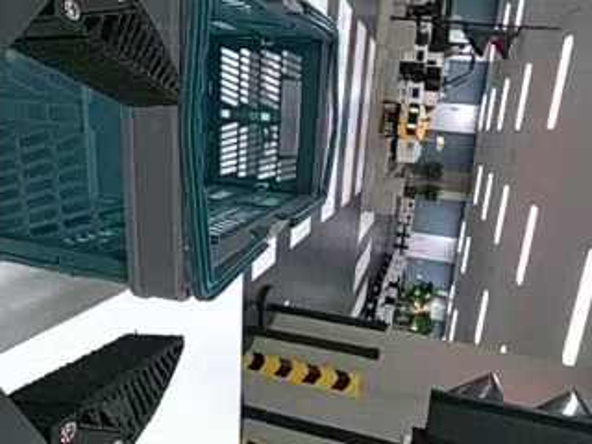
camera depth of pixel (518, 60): 26.3 feet.
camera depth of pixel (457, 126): 34.1 feet.
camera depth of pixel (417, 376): 8.3 feet.
